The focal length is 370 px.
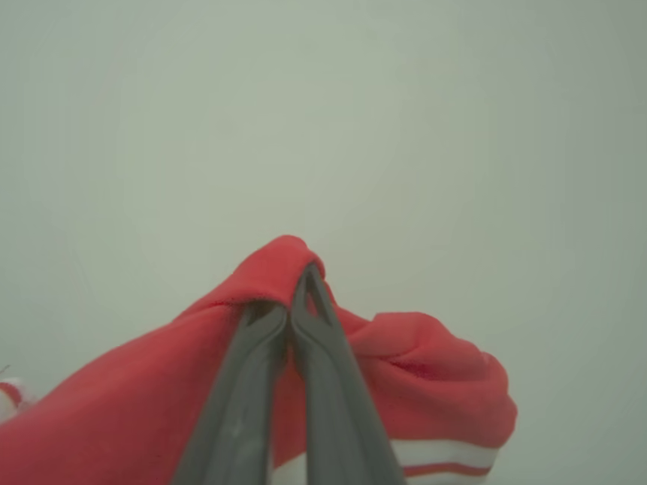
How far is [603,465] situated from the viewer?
459 millimetres

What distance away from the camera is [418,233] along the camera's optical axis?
451mm

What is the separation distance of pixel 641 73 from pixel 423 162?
0.757 ft

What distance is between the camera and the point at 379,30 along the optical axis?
0.416 m

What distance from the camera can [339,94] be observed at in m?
0.437

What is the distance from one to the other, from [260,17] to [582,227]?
0.436 m

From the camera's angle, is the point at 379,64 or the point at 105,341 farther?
the point at 105,341

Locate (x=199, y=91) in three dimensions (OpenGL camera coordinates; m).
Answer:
(-0.156, 0.191, -0.468)

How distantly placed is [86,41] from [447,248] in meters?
0.543

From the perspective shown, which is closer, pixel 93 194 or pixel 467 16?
pixel 467 16

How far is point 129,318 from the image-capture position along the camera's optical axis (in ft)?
1.805

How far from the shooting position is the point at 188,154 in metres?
0.486

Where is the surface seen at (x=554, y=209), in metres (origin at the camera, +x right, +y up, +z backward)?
(0.255, 0.037, -0.417)

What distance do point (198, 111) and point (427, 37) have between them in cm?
28.4

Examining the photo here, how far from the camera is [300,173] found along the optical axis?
46.3cm

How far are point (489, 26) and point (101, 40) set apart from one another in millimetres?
474

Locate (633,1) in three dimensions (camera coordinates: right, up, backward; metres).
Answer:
(0.308, 0.240, -0.373)

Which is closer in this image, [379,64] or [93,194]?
[379,64]

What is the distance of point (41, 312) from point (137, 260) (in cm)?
21.9

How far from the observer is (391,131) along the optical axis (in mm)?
434

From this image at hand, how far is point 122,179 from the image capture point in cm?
51.1
